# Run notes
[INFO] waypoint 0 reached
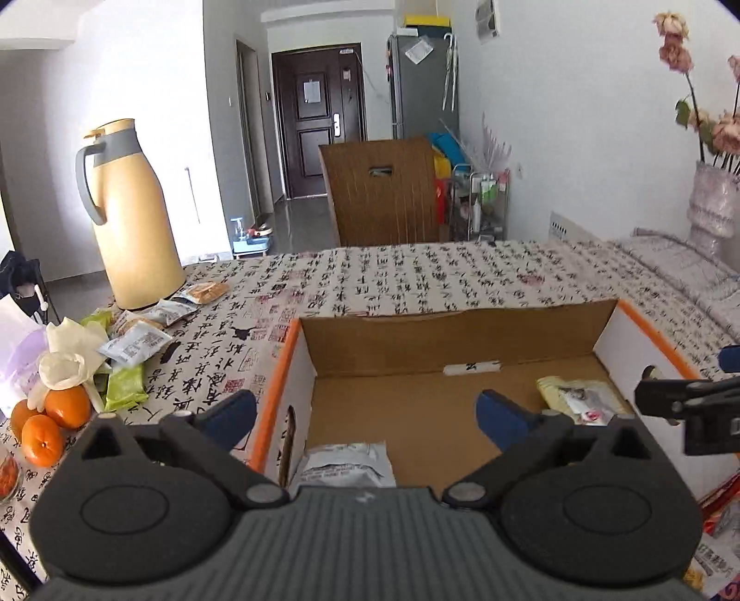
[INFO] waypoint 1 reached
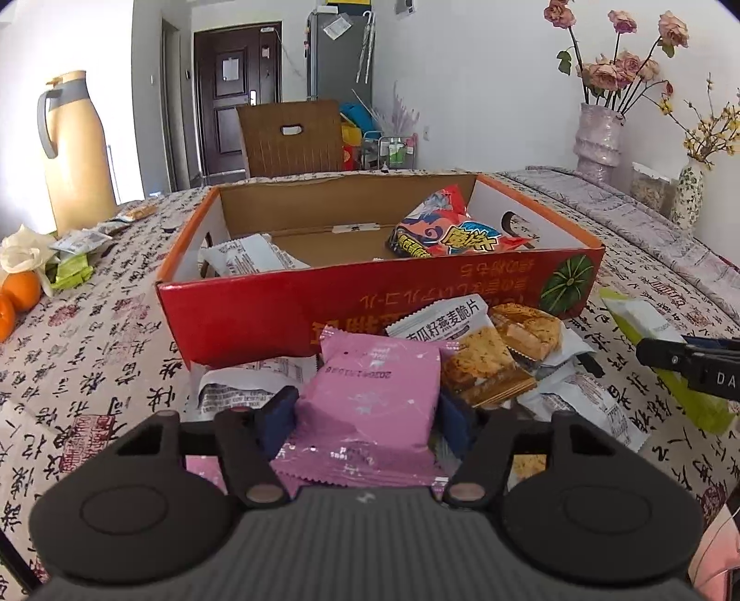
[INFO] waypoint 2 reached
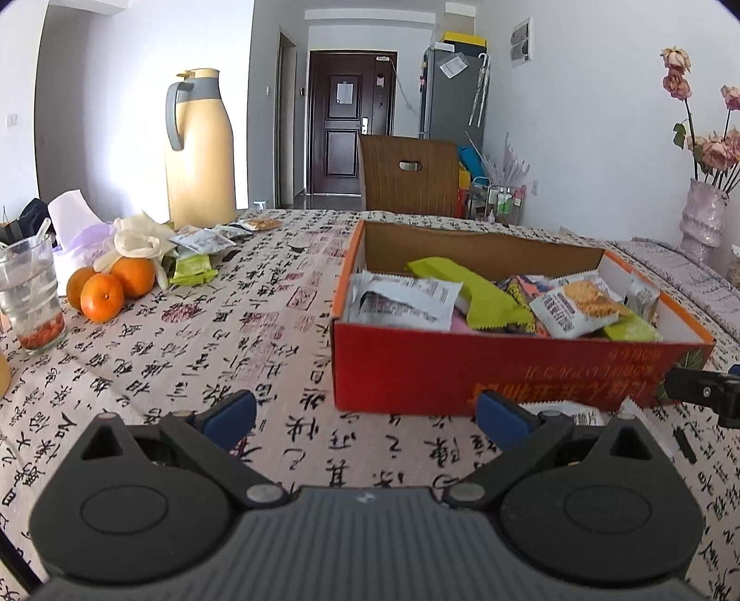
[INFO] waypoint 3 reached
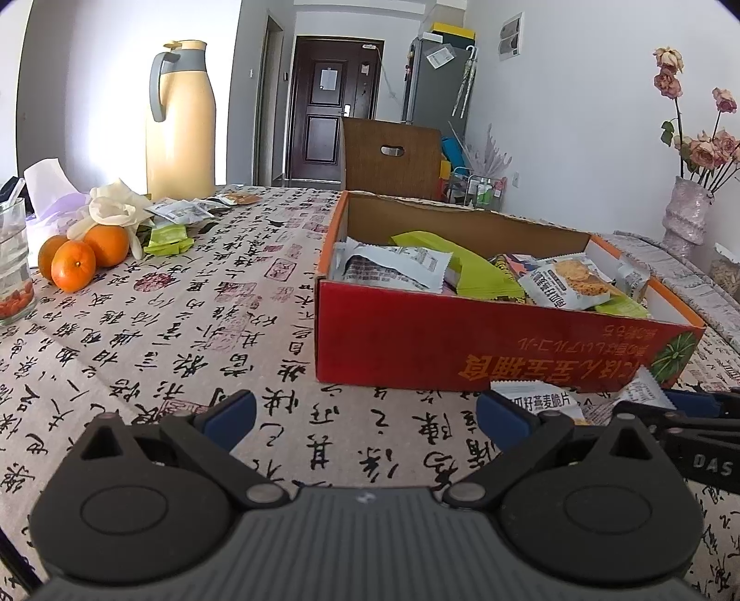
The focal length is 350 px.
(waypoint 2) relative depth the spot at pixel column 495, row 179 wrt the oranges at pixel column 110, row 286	83 inches
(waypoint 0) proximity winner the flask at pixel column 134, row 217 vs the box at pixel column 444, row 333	the box
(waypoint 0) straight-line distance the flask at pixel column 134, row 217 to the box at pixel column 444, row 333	19 inches
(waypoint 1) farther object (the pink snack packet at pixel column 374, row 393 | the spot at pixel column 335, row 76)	the spot at pixel column 335, row 76
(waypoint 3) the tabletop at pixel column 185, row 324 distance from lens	9 inches
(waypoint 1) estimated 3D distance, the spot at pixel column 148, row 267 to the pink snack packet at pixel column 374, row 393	13 inches
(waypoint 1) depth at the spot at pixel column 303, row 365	8 inches
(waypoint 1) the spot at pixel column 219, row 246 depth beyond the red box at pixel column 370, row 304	2 inches
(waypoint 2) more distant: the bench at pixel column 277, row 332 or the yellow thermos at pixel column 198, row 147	the yellow thermos
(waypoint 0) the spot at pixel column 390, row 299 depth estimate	18 inches
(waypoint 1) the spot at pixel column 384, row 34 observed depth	84 inches
